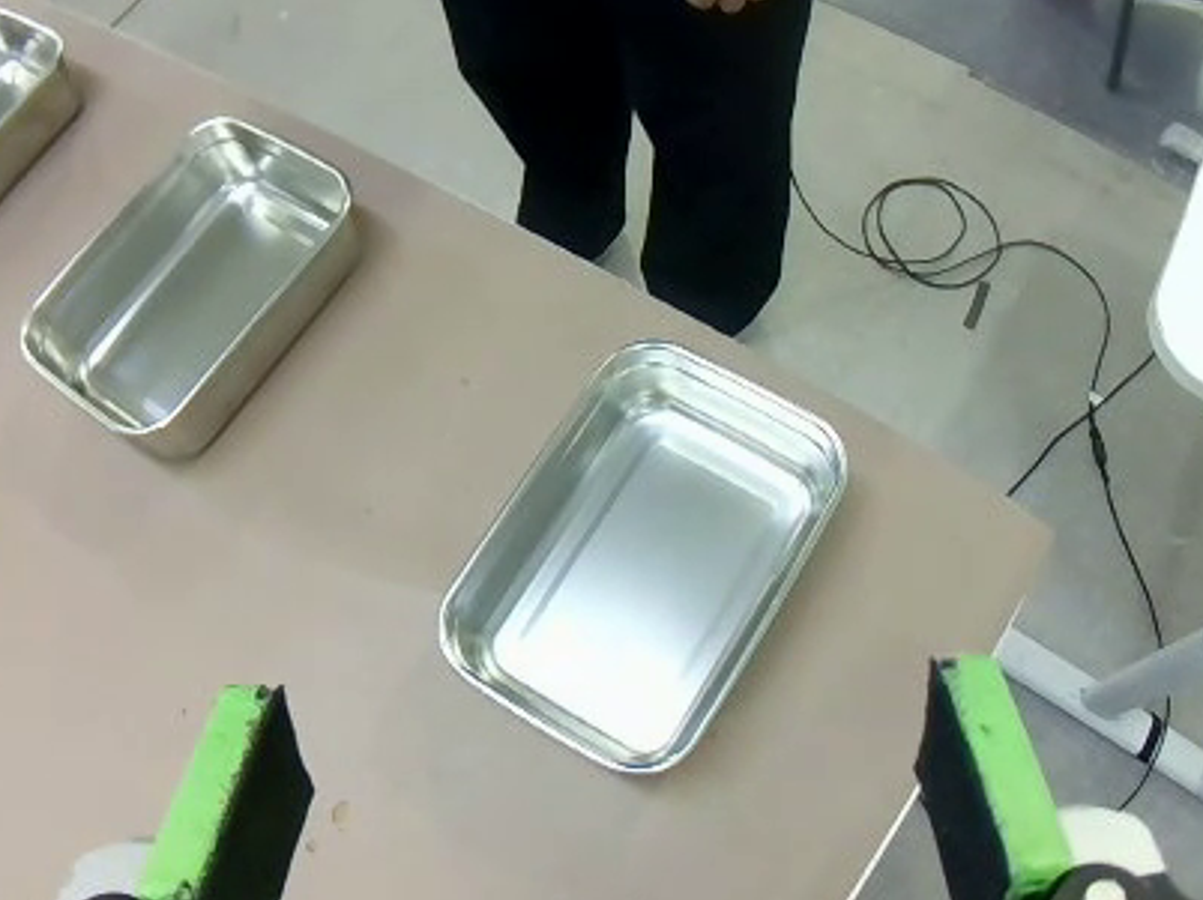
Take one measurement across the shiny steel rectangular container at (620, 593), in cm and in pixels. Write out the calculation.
True size ≈ 18.7 cm
Opposite edges: (538, 724), (751, 384)
Apparent size = √((751 - 538)² + (724 - 384)²) = 401 px
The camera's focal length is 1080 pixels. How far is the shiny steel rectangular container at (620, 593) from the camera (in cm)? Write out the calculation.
Distance = focal length × true size / apparent size = 1080 × 18.7 / 401 = 50.4 cm
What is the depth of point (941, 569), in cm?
51.4
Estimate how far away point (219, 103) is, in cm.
65.9
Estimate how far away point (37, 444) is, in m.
0.579
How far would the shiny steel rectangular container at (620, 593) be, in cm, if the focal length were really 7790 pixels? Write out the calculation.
Distance = focal length × true size / apparent size = 7790 × 18.7 / 401 = 363.3 cm
